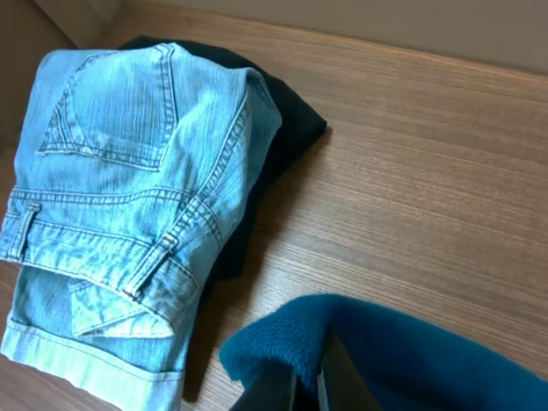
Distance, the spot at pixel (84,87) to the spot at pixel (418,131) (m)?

Around 0.307 metres.

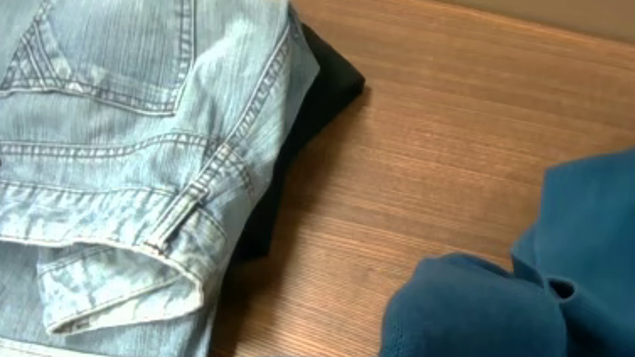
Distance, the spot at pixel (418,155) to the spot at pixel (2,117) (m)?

Around 0.294 metres.

